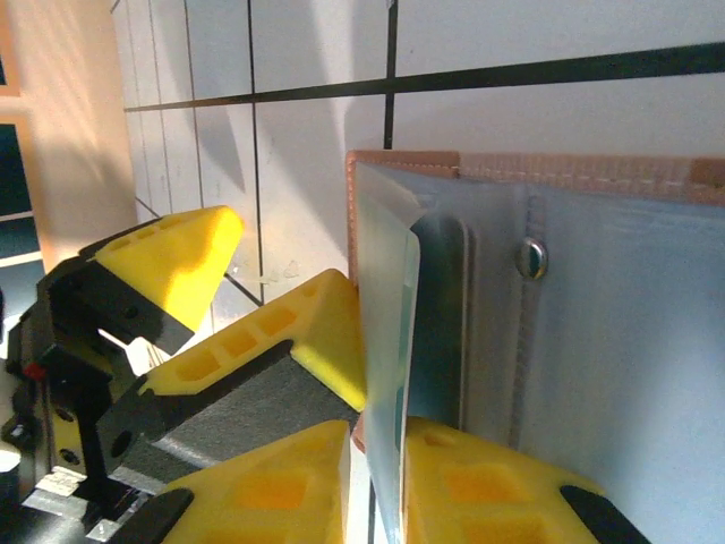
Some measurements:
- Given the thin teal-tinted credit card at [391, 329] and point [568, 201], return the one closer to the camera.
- Point [568, 201]
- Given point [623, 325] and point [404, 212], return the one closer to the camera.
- Point [623, 325]
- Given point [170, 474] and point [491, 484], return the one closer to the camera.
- Point [491, 484]
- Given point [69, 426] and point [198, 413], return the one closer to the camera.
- Point [198, 413]
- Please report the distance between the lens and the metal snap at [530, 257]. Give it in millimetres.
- 82 millimetres
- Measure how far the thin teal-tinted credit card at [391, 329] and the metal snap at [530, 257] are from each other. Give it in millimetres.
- 33 millimetres
